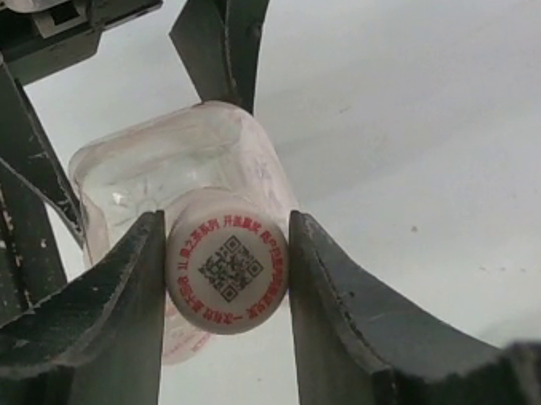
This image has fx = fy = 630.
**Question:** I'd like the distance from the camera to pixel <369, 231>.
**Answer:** approximately 46.8 cm

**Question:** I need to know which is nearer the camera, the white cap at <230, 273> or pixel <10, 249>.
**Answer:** the white cap at <230, 273>

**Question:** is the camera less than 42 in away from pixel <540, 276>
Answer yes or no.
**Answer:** yes

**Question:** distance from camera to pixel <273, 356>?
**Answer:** approximately 6.9 cm

